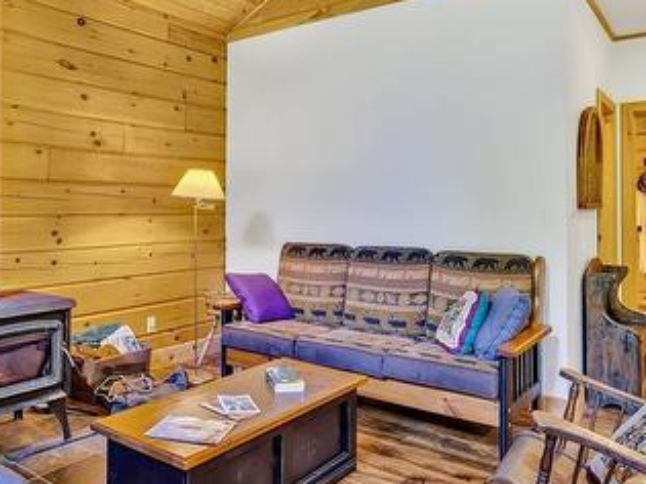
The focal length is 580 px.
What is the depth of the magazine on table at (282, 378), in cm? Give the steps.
Opposite edges: (265, 380), (304, 380)
Real size ≈ 17.3 cm
Size in pixels = 304 - 265 = 39 px
Distance = focal length * real size / size in pixels = 580 * 17.3 / 39 = 257.3 cm
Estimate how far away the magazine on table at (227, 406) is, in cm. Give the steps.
Opposite edges: (203, 407), (259, 407)
Real size ≈ 21.9 cm
Size in pixels = 259 - 203 = 56 px
Distance = focal length * real size / size in pixels = 580 * 21.9 / 56 = 226.8 cm
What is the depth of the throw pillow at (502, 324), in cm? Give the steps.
Opposite edges: (516, 287), (487, 360)
Real size ≈ 41.5 cm
Size in pixels = sqrt((516 - 487)^2 + (360 - 287)^2) = 79 px
Distance = focal length * real size / size in pixels = 580 * 41.5 / 79 = 304.7 cm
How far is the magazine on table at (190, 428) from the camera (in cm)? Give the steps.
Opposite edges: (152, 425), (228, 433)
Real size ≈ 27.3 cm
Size in pixels = sqrt((228 - 152)^2 + (433 - 425)^2) = 76 px
Distance = focal length * real size / size in pixels = 580 * 27.3 / 76 = 208.3 cm
